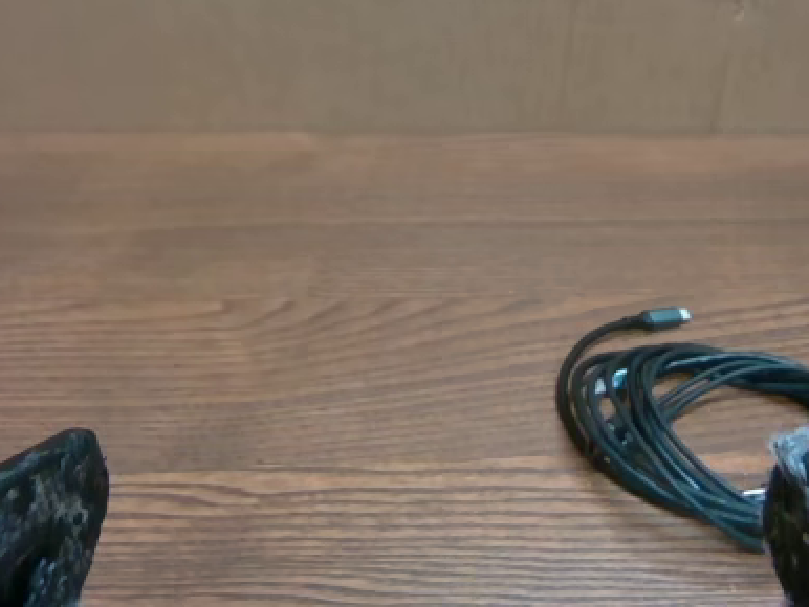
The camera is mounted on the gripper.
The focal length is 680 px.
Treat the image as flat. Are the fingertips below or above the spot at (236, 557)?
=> In the image, the fingertips are above the spot at (236, 557).
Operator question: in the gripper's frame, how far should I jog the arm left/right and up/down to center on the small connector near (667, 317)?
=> Move the gripper 12.5 cm right and 13.7 cm down.
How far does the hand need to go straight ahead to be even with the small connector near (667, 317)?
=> 24.9 cm forward.
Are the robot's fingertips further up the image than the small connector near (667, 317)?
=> No.
